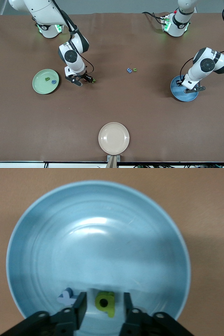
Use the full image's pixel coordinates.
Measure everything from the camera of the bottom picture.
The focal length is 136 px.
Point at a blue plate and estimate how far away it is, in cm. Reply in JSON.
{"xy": [98, 238], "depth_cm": 15.8}
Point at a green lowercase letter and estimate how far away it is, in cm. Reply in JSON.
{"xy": [105, 303], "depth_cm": 17.1}
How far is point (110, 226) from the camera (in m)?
0.154
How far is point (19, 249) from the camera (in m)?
0.153
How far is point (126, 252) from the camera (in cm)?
15.8
